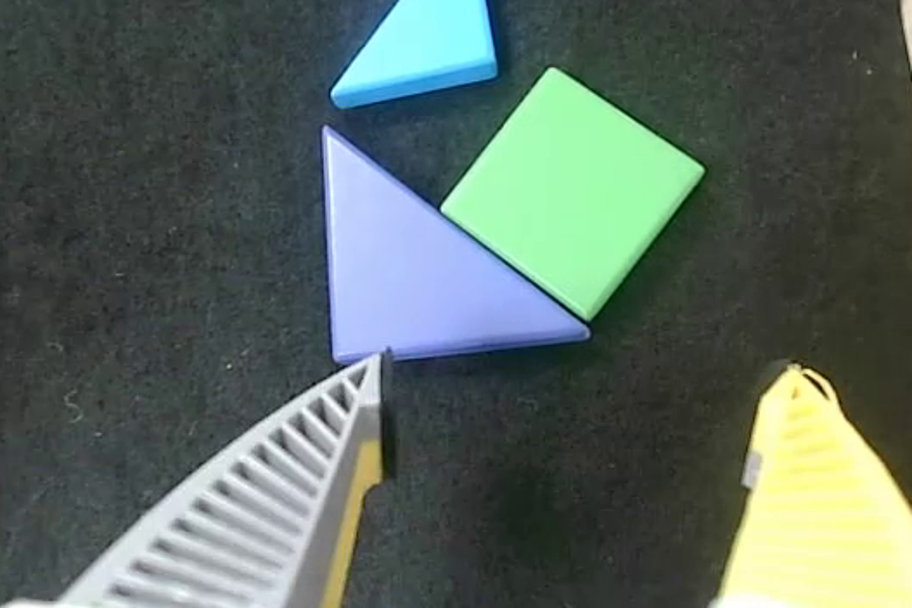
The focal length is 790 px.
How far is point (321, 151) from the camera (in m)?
0.16
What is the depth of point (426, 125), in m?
0.16
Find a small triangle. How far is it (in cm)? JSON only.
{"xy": [428, 26], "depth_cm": 15.5}
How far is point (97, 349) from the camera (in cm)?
16.0
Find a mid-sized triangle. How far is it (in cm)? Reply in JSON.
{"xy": [414, 271], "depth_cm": 14.2}
